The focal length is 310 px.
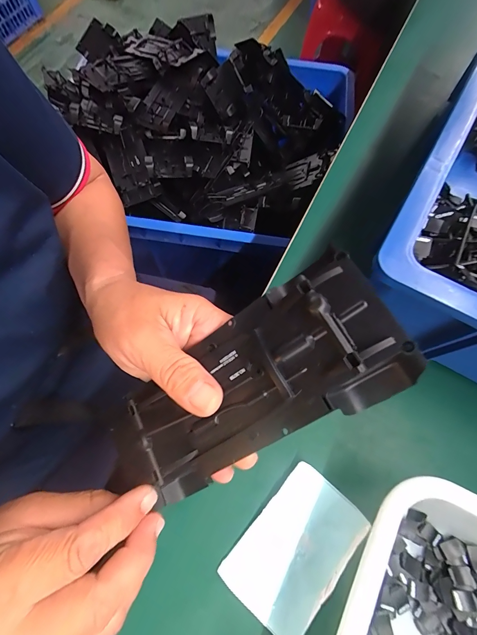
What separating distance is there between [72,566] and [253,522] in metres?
0.133

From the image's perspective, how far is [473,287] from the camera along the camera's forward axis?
0.610 feet

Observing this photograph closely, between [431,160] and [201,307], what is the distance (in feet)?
0.623

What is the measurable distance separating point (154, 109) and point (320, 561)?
684 millimetres

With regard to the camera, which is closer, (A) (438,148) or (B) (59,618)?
(B) (59,618)

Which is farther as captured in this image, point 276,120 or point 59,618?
point 276,120

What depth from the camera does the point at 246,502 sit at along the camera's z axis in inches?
9.20

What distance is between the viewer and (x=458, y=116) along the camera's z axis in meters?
0.221

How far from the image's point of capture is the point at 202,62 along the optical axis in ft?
1.955

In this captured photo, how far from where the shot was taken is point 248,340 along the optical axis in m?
0.166

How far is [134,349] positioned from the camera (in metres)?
0.170

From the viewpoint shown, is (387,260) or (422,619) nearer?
(387,260)

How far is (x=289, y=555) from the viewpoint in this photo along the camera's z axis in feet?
0.754

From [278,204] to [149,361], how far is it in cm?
46.4

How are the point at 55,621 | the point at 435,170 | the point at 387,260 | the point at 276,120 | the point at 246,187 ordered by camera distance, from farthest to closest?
the point at 276,120 → the point at 246,187 → the point at 435,170 → the point at 387,260 → the point at 55,621

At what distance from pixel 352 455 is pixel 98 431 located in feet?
0.836

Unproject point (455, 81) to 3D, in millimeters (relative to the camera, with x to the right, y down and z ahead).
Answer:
(273, -298, 389)

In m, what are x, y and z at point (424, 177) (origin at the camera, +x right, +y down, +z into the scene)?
(0.128, -0.097, 0.213)

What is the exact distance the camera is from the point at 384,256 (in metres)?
0.191

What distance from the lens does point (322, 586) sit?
0.224m

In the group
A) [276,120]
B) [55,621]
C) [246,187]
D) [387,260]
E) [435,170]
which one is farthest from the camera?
[276,120]

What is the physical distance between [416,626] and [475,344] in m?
0.202

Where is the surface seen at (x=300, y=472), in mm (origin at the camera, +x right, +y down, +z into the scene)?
(49, 122, 243)
